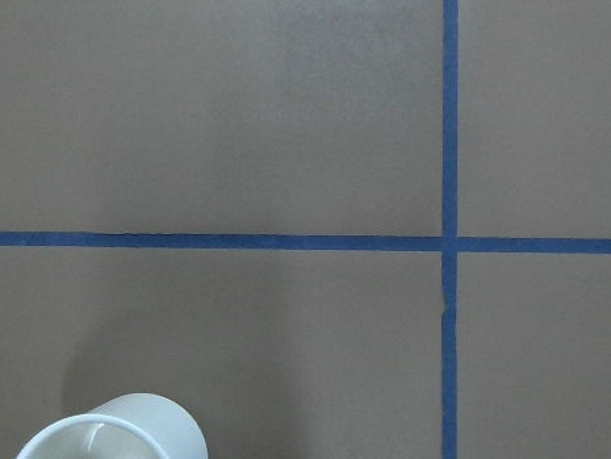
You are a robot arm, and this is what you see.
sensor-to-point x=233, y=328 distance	40.6 cm
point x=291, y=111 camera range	41.3 cm
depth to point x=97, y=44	42.5 cm
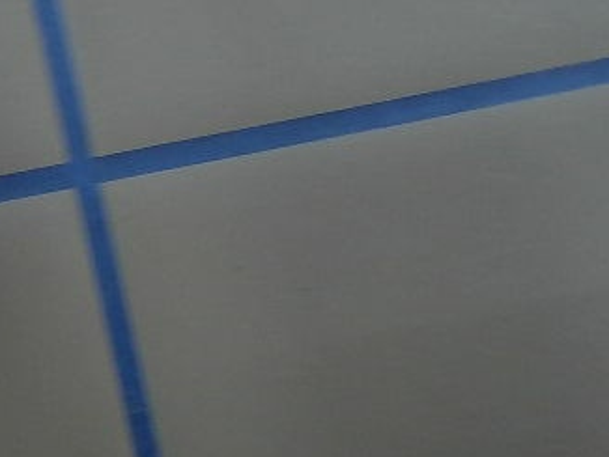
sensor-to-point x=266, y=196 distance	33.0 cm
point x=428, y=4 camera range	32.7 cm
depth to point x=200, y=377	33.4 cm
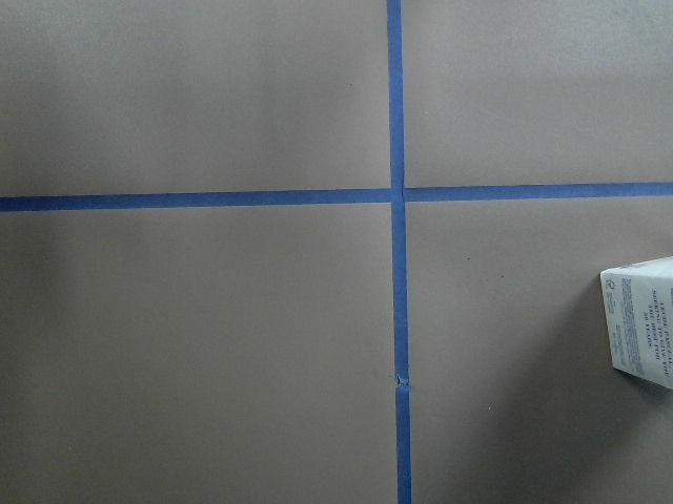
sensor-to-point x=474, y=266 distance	34.8 cm
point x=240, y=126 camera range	34.3 cm
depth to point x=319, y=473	35.0 cm
